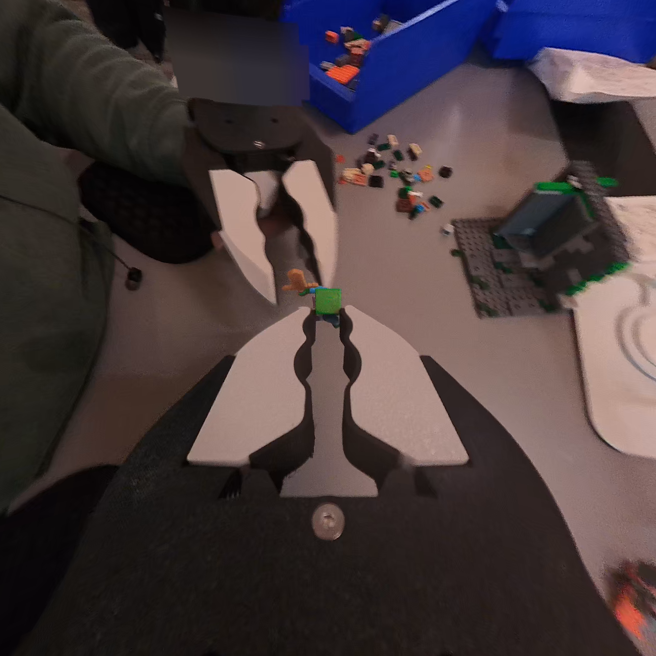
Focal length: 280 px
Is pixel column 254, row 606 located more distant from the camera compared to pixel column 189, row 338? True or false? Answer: False
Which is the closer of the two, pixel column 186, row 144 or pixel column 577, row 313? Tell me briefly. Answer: Should be pixel column 186, row 144.
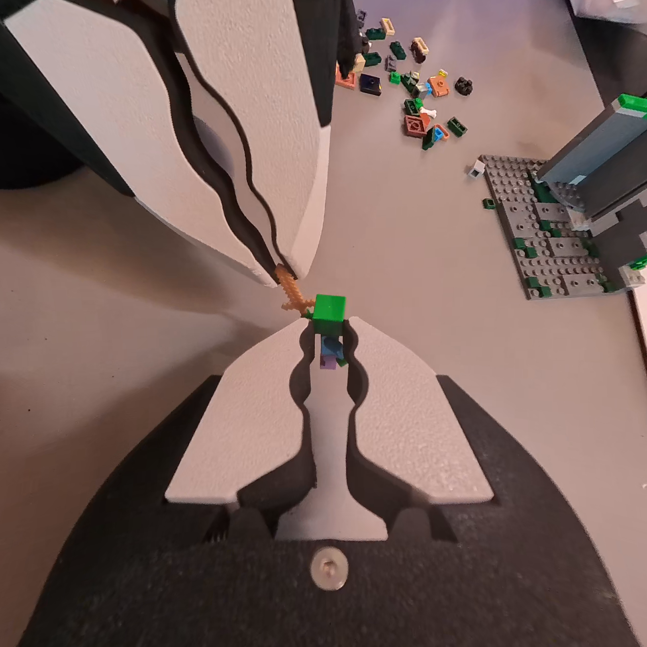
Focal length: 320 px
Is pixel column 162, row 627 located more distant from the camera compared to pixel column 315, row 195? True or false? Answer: False
